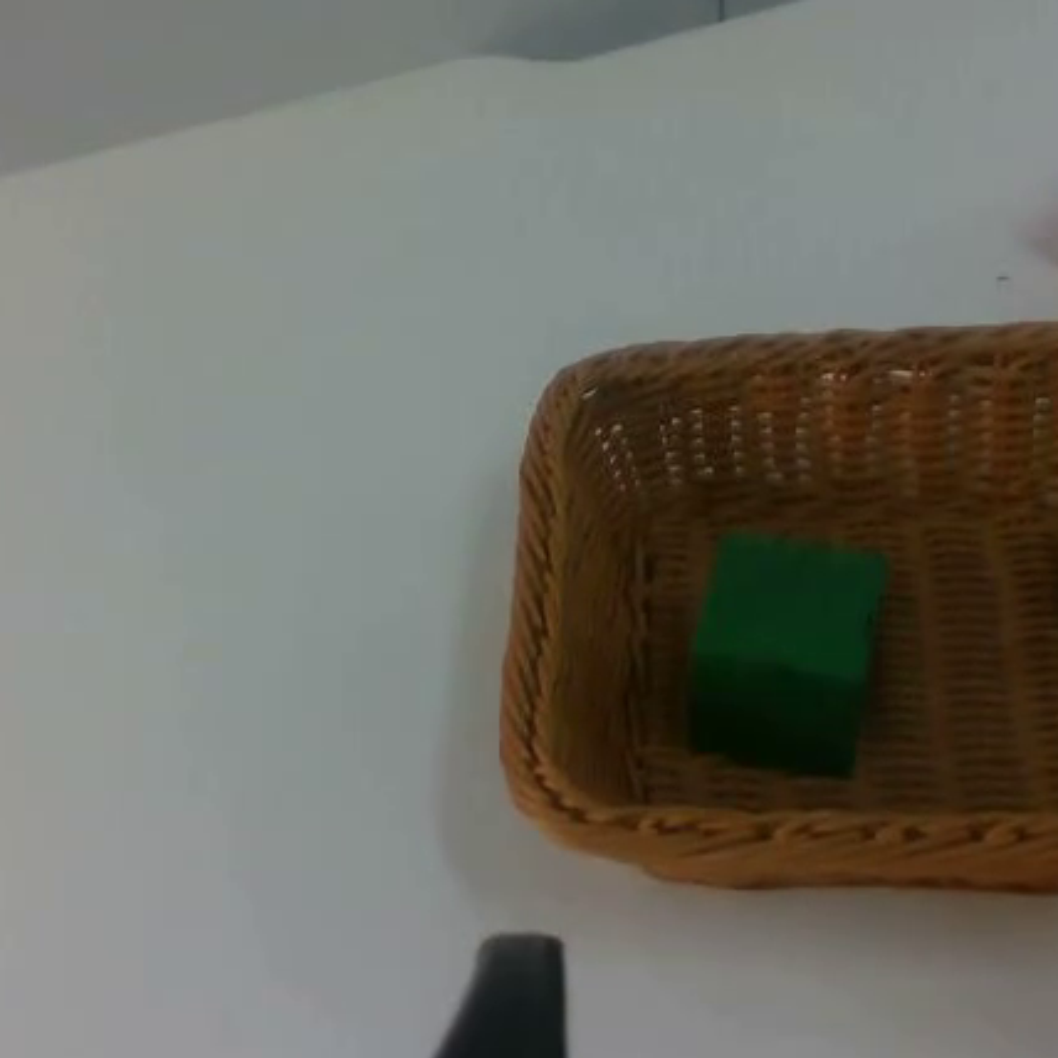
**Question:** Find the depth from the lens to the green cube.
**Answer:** 42.0 centimeters

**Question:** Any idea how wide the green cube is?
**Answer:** 5.0 centimeters

